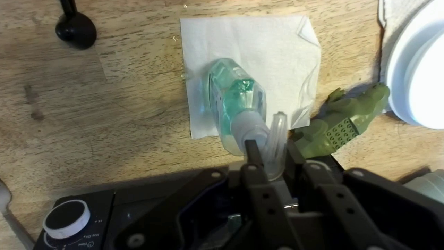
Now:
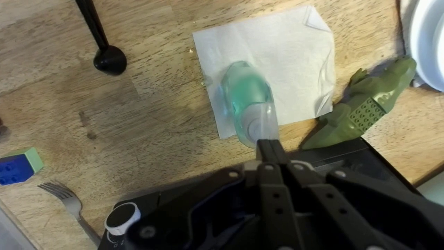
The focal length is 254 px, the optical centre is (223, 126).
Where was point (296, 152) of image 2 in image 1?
hidden
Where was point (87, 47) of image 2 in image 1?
[48, 8]
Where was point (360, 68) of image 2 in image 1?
[338, 88]
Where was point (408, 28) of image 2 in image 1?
[388, 57]
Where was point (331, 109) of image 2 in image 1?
[308, 123]
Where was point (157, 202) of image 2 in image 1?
[111, 201]
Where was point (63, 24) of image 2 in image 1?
out of view
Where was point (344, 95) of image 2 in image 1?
[320, 111]
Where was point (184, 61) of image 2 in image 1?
[166, 49]
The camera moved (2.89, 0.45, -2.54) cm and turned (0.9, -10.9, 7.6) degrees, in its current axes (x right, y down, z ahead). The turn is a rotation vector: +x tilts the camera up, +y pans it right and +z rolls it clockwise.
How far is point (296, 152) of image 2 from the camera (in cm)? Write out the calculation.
Same point in image 1: hidden, so can't triangulate
Depth by eye ≈ 36.1 cm
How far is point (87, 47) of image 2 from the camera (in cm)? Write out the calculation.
Same point in image 1: (48, 8)
Lens distortion: small
With the camera's turn undone = (48, 8) rotated by (-0.9, 10.9, -7.6) degrees = (101, 43)
Shift in x = 101 − 87 = 14 px
Pixels from centre = 101 − 223 = -122 px
Depth = (focal length × move right − pixels from centre × move ahead) / shift = (254 × 2.89 − (-122) × (-2.54)) / 14 = (734.06 − 309.88) / 14 = 424.18 / 14 = 30.3 cm
